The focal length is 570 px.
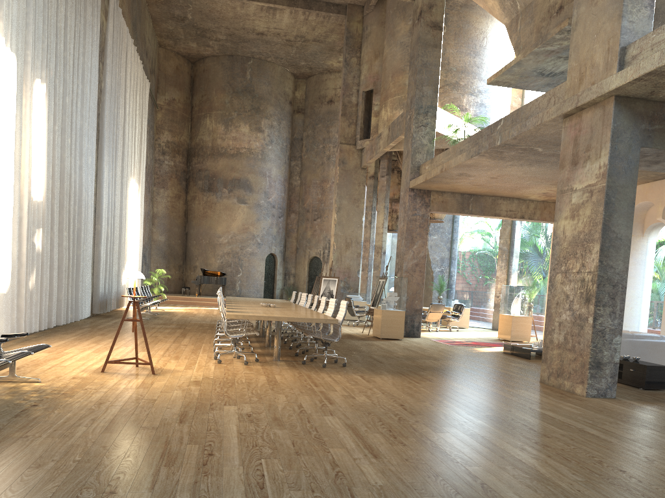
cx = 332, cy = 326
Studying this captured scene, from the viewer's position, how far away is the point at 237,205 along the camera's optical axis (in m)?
27.0

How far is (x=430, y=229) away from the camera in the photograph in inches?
849

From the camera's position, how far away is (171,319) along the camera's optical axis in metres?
16.1

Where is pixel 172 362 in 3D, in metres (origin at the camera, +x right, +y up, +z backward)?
(-2.31, -0.52, -8.25)

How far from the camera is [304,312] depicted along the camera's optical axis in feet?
32.0

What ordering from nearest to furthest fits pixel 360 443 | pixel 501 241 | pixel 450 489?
pixel 450 489 < pixel 360 443 < pixel 501 241

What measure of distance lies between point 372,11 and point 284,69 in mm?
8049

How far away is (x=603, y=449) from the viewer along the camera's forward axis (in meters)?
4.88

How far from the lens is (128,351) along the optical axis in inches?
359

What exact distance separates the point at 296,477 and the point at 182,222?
85.5 feet

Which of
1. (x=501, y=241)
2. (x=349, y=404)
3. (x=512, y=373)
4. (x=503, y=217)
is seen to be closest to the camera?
(x=349, y=404)

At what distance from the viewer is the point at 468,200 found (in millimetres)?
14978

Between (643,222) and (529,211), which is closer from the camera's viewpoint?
(643,222)

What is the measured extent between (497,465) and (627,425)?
249 centimetres

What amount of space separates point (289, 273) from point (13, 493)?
1053 inches

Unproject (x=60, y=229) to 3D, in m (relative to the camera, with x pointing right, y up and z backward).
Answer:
(-5.44, 1.94, -11.43)

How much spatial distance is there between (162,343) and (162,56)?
20.7 metres

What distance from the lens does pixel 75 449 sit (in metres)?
3.99

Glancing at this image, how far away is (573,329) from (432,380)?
2024mm

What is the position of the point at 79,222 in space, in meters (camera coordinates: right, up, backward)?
(-5.66, 2.31, -12.76)

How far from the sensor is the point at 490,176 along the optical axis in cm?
1259

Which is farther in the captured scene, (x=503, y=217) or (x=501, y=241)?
(x=501, y=241)
